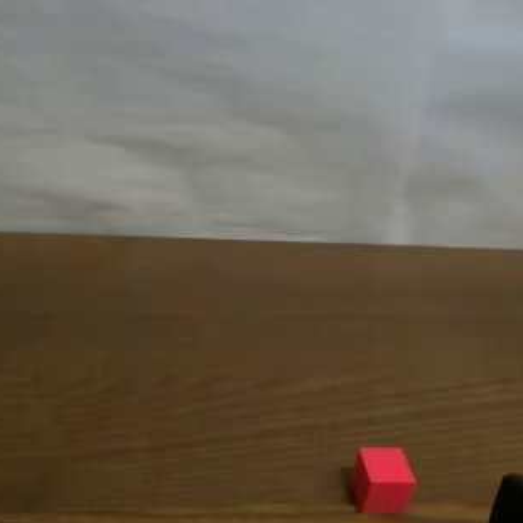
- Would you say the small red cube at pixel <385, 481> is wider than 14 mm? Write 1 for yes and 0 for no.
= 1
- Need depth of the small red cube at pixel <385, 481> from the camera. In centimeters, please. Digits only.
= 30.6
